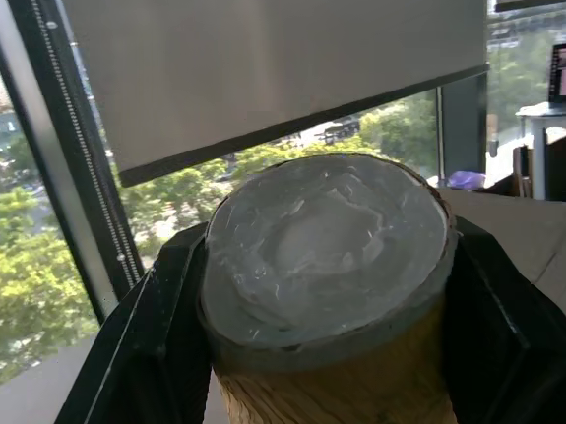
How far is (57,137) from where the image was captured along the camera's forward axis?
552mm

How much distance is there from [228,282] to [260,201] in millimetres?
22

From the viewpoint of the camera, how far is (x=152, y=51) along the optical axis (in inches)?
23.19

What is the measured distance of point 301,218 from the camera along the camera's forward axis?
0.263 ft

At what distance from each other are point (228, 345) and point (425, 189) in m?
0.05

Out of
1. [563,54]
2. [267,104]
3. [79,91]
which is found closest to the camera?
[79,91]

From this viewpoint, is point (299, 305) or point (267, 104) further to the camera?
point (267, 104)

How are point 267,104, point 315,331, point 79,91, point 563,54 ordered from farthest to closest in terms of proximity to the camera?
point 563,54 → point 267,104 → point 79,91 → point 315,331

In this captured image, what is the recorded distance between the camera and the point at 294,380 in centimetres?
6.3

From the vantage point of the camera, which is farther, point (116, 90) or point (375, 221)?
point (116, 90)

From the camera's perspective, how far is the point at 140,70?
1.923 feet

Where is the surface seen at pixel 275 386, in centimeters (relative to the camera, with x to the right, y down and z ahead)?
(-0.1, 2.9, 6.5)

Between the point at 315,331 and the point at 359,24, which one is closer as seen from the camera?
the point at 315,331

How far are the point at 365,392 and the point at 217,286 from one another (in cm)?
3.1

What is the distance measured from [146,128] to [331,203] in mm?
597

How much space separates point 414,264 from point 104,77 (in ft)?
2.01

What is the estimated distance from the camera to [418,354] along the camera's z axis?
0.216ft

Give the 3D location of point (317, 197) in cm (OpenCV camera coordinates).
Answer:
(0.7, -0.3, 8.3)

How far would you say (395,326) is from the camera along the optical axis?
0.202 feet

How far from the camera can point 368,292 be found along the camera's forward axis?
6.5 centimetres

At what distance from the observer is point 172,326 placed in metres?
0.06

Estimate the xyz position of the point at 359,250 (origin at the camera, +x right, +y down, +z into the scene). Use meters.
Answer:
(0.014, 0.007, 0.072)
